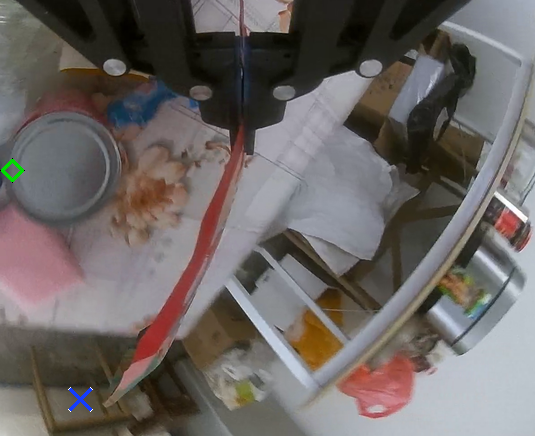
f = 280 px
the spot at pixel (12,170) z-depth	3 in.
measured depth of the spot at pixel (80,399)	41 in.
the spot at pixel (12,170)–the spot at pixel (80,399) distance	68 in.
